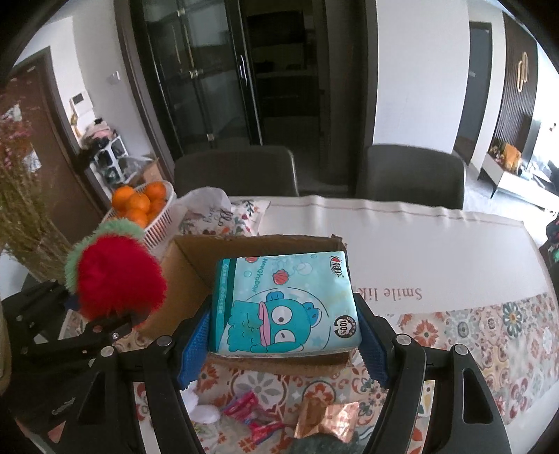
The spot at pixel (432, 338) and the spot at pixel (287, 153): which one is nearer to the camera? I'd say the spot at pixel (432, 338).
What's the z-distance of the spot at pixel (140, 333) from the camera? It's 19.1 cm away.
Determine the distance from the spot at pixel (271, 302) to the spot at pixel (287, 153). It's about 47.2 cm.
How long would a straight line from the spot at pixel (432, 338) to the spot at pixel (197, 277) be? That's roughly 42.5 cm.
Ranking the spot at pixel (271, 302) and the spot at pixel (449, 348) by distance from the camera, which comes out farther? The spot at pixel (449, 348) sits farther back.
